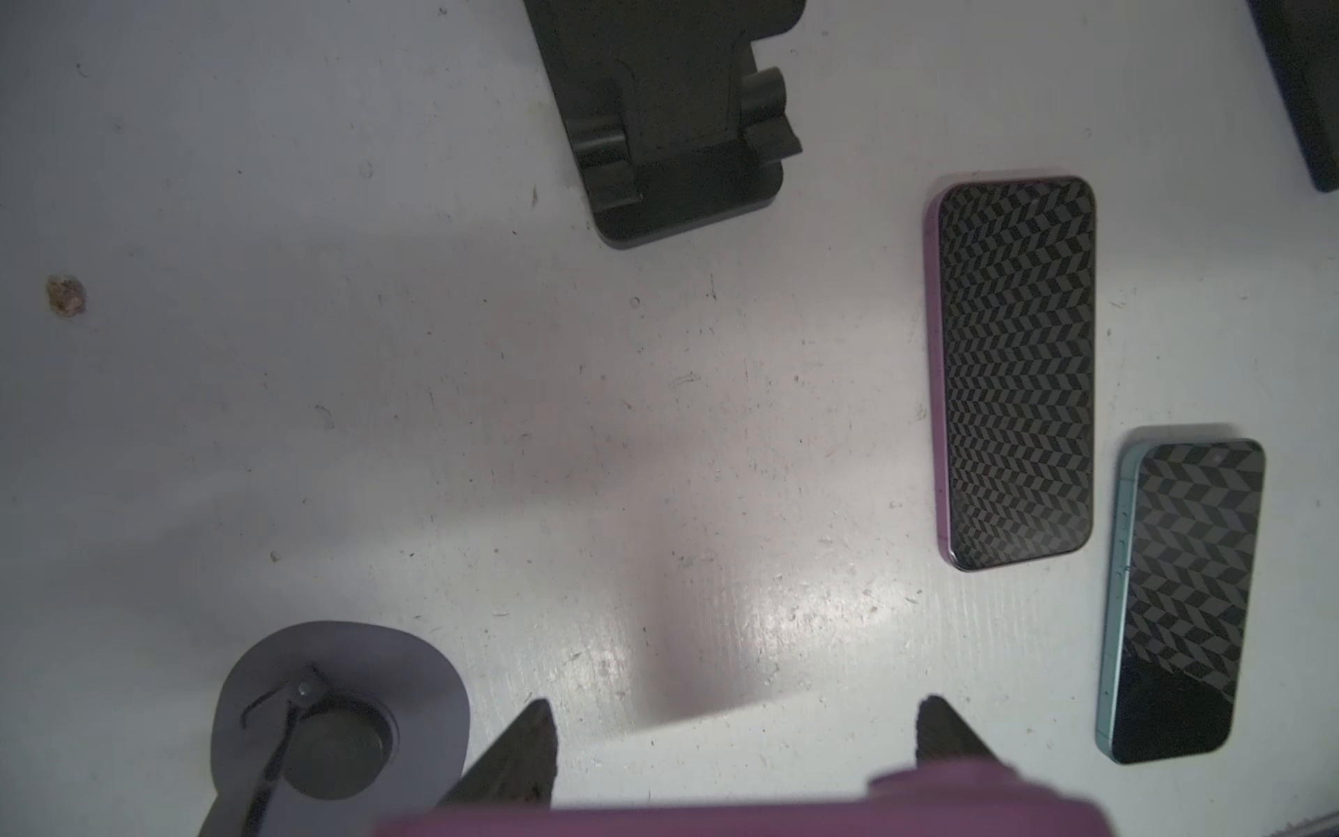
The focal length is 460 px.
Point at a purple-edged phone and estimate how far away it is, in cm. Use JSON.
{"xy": [1011, 236], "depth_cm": 19.2}
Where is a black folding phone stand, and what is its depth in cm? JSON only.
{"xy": [681, 137], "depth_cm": 14.9}
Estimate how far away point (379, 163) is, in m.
0.157
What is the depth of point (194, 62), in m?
0.147
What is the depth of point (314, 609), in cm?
16.6
